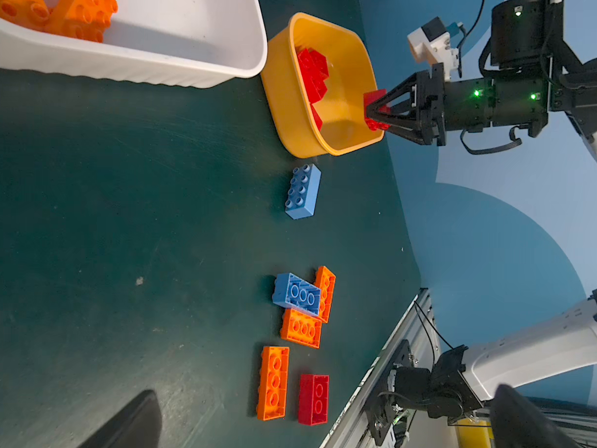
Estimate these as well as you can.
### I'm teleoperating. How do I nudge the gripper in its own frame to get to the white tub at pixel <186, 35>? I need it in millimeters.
The fingertips will meet the white tub at pixel <186, 35> after a gripper-frame move of 136 mm to the left, 77 mm up and 290 mm forward.

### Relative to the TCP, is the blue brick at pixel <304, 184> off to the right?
no

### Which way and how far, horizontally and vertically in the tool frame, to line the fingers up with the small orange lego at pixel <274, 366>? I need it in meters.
Go 0.054 m to the left and 0.215 m down.

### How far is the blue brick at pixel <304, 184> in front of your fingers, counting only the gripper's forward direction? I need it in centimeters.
31.2 cm ahead.

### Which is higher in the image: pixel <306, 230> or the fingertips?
Pixel <306, 230> is higher in the image.

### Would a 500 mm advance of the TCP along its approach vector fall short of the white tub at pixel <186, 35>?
no

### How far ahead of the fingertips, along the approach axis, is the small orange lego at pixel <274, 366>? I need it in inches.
6.8 in ahead.

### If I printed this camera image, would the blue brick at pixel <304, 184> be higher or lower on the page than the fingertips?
The blue brick at pixel <304, 184> is higher in the camera image.

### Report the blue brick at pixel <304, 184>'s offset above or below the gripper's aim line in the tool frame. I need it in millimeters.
In the tool frame, the vertical correction needed to align with the blue brick at pixel <304, 184> is 82 mm down.

